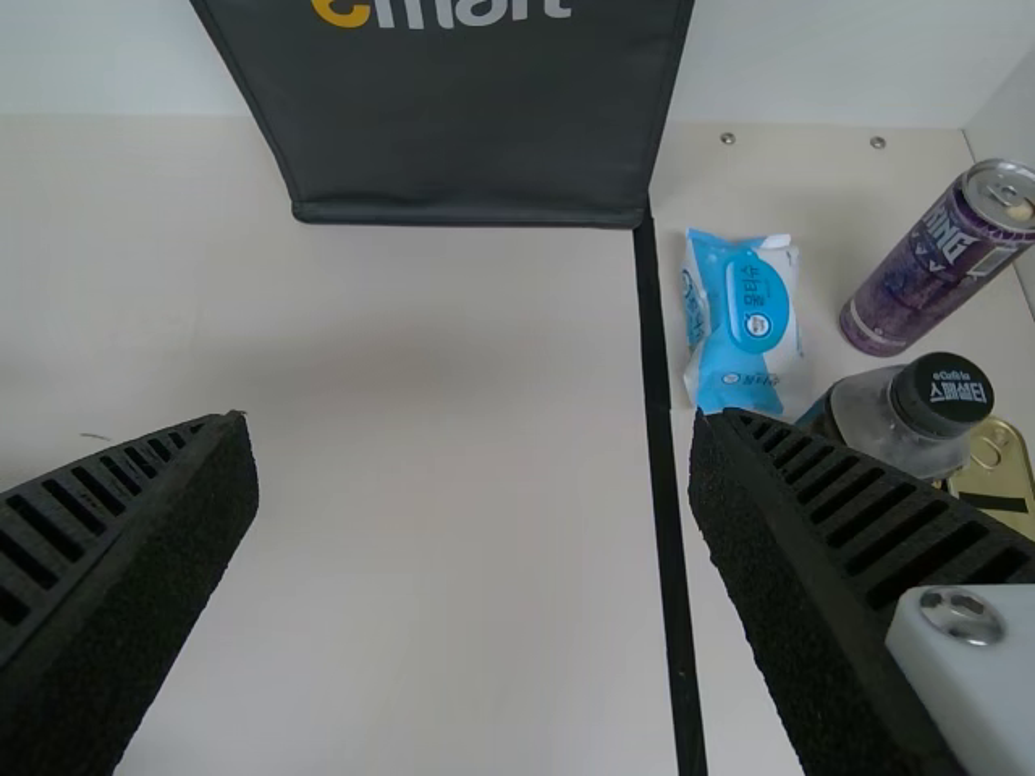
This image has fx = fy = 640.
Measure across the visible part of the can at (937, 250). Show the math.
Actual size ≈ 5.5 cm
Opposite edges: (916, 225), (973, 293)
Apparent size = √((973 - 916)² + (293 - 225)²) = 89 px
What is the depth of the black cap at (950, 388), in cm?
29.2
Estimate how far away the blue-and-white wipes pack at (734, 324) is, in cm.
44.6
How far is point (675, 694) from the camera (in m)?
0.392
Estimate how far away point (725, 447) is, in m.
0.099
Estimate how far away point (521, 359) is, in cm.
48.9
